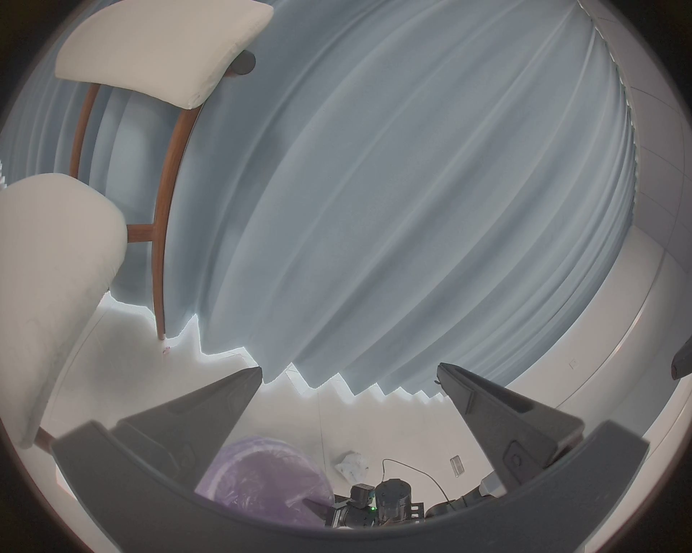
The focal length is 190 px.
**Question:** how much further back is the surface at column 260, row 311 compared to the surface at column 426, row 246
No need to be exact.
**Answer:** 96 millimeters

